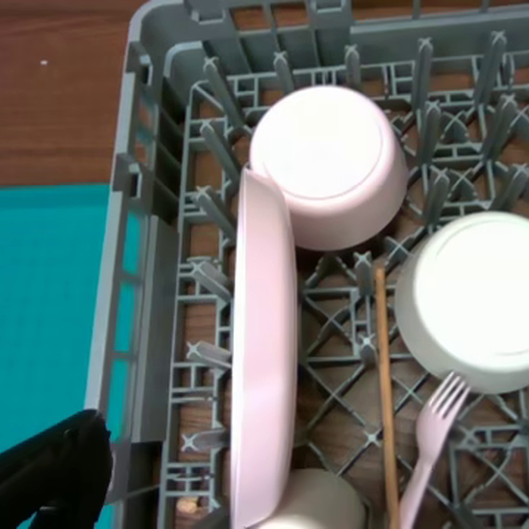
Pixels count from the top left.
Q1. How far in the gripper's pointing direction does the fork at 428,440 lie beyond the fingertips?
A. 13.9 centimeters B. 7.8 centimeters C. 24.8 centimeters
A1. A

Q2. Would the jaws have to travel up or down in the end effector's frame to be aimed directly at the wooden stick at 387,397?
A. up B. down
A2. B

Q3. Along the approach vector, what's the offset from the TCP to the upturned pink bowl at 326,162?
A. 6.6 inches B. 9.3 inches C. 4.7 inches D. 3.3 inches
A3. B

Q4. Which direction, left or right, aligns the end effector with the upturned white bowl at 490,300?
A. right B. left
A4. A

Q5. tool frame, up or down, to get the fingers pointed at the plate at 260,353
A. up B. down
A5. B

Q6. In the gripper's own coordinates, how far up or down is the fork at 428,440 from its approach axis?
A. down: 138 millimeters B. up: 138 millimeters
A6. A

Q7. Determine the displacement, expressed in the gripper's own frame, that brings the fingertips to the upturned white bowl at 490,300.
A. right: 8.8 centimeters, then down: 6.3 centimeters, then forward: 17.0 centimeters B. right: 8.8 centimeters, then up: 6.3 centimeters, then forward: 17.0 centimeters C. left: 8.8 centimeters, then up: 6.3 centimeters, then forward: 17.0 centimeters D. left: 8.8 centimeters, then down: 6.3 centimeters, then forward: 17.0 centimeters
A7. A

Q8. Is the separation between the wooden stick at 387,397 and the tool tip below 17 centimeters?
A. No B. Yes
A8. A

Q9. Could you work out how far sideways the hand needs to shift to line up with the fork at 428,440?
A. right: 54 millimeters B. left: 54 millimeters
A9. A

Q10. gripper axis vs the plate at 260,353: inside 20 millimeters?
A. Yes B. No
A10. B

